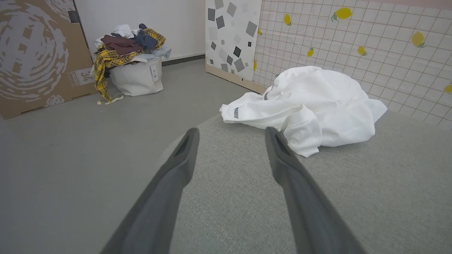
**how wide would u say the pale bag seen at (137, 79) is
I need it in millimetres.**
228 mm

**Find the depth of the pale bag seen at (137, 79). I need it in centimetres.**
120.1 cm

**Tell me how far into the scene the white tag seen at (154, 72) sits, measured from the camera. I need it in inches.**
48.7 in

